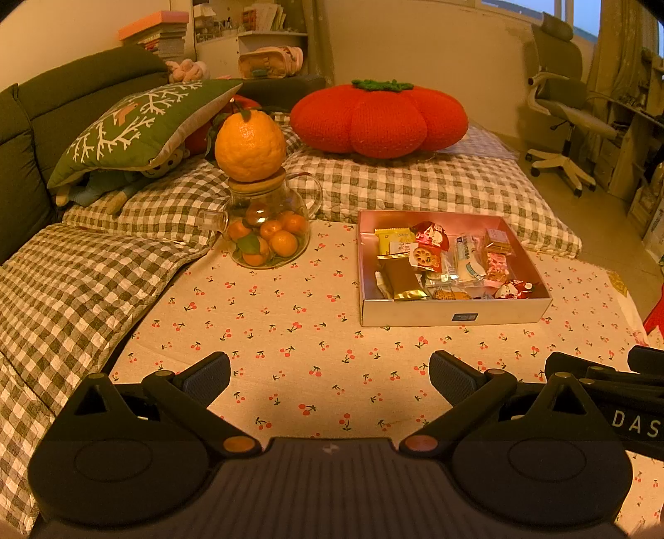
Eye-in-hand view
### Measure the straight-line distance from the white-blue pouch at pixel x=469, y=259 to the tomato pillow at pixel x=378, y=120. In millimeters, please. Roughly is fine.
around 267mm

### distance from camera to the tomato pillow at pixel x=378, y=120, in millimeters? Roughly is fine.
around 456mm

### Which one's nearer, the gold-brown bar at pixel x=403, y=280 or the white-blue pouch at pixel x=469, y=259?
the gold-brown bar

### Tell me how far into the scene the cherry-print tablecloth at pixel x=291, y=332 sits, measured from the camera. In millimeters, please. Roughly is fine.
around 361mm

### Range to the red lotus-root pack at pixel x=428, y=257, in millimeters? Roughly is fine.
around 397mm

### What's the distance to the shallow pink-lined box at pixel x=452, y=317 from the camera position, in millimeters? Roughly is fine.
around 342mm

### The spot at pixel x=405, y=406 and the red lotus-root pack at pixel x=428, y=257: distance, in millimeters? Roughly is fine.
around 200mm

